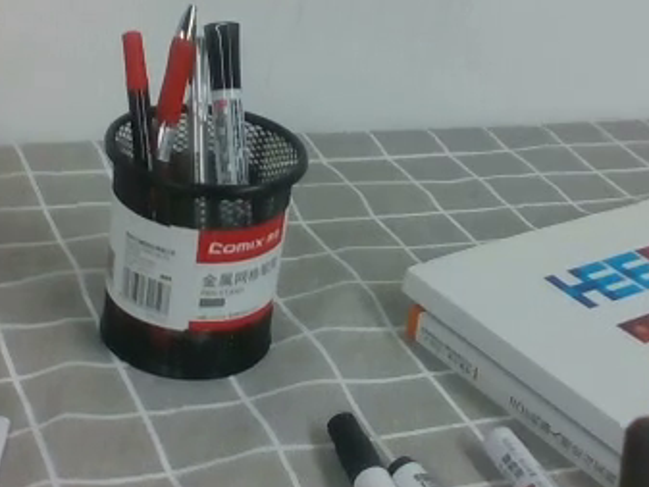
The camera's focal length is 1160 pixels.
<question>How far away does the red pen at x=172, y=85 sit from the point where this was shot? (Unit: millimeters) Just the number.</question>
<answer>519</answer>
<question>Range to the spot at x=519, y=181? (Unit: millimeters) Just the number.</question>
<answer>789</answer>
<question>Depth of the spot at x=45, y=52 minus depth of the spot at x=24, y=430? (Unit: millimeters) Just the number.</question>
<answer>227</answer>
